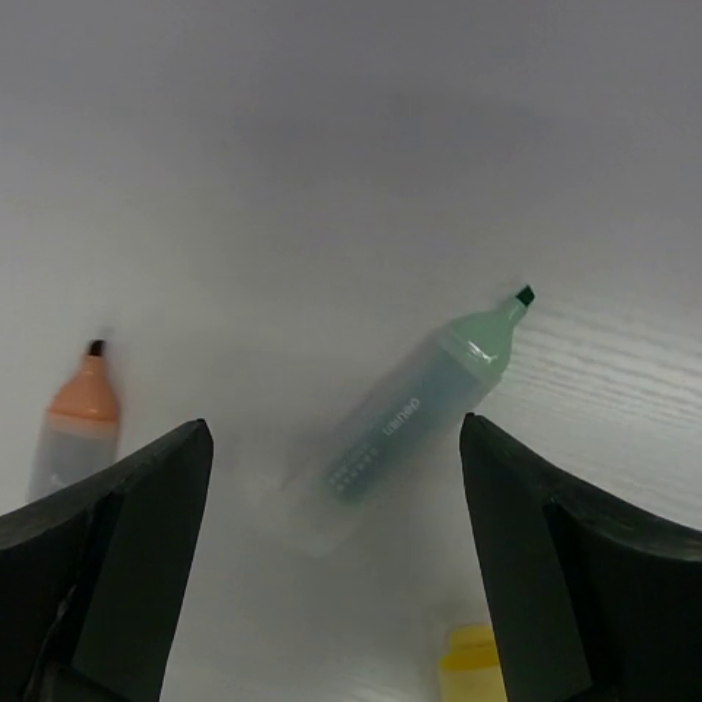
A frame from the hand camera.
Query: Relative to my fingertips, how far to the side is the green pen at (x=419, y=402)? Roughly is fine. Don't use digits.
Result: one inch right
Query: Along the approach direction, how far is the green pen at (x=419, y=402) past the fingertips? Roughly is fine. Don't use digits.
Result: one inch
